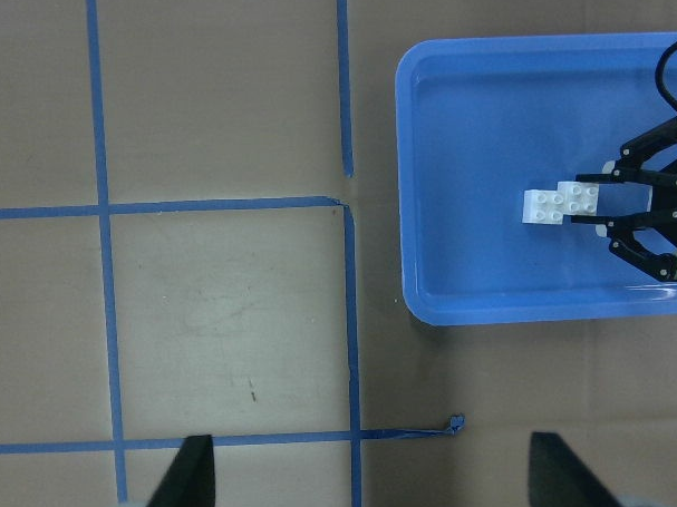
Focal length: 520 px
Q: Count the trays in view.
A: One tray.
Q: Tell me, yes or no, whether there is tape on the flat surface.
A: Yes, there is tape on the surface.
Q: How far is the tray seen at (422, 207) from me, looking through this camera? Round it.
A: 51cm
Q: Is the blocks seen at (560, 203) out past 20cm from the camera? (yes/no)
A: yes
Q: How much distance separates the camera from pixel (503, 351)? Round it.
A: 53cm
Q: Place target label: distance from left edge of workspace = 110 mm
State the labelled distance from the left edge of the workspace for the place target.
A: The labelled distance is 110 mm.
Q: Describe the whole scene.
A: A flat, brownish-grey surface is marked with strips of blue tape that form a rough grid. On the right is a blue tray holding white studded blocks, with a black gripper-like device reaching in from the right edge. Dark, blurry shapes show at the bottom of the view.
